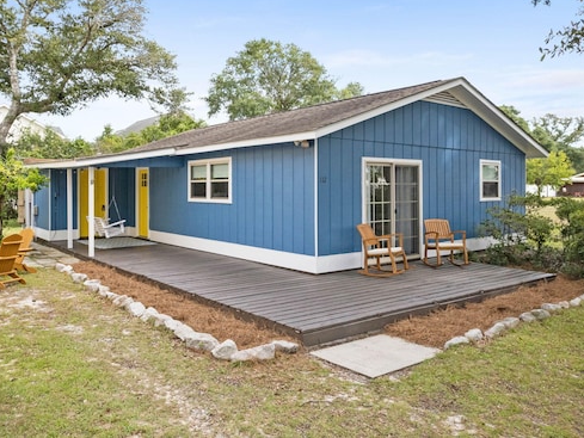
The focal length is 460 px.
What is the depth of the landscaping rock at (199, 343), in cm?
435.2
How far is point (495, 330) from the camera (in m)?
4.914
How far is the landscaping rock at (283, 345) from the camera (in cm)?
427.7
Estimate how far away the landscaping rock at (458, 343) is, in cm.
452.0
